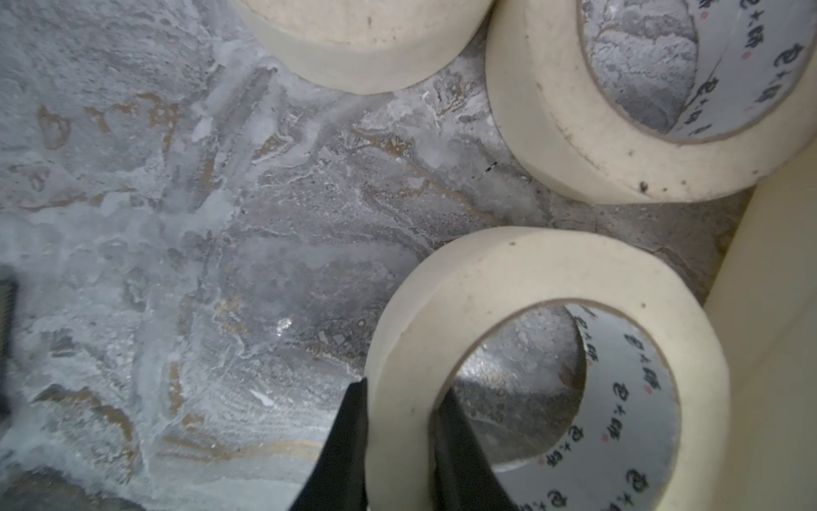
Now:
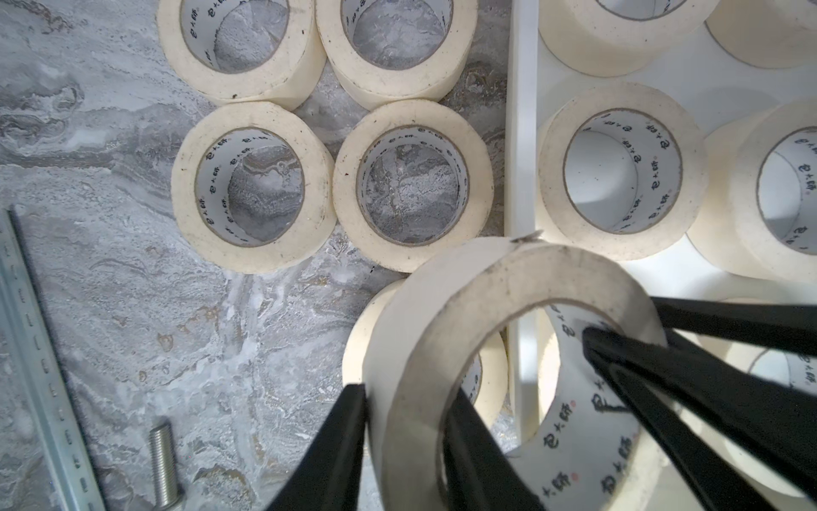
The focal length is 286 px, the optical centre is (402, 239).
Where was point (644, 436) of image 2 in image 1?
moved
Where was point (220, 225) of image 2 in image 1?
out of view
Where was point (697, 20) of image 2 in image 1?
out of view
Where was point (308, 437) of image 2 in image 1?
[271, 404]
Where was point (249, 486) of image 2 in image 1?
[136, 446]
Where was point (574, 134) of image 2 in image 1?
out of view
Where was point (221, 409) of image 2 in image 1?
[126, 298]
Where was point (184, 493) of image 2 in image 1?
[9, 415]
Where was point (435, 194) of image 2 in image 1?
[651, 84]
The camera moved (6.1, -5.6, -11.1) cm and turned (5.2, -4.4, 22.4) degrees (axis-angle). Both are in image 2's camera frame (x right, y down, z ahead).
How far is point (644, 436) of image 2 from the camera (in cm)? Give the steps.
In image 1: it moved, so can't triangulate
Depth by eye ≈ 9.9 cm
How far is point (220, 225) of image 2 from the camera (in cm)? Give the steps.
In image 1: out of view, so can't triangulate
Depth by eye ≈ 21.6 cm
